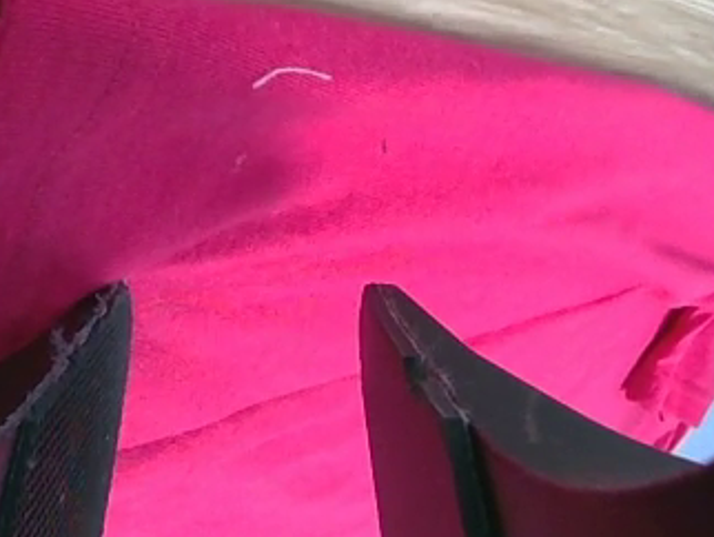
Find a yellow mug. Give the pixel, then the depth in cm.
The camera can't see the yellow mug from here.

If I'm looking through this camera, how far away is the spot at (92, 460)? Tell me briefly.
11.6 centimetres.

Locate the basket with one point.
I can't find the basket in this picture.

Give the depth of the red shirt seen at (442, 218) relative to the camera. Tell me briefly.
Its depth is about 20.7 centimetres.

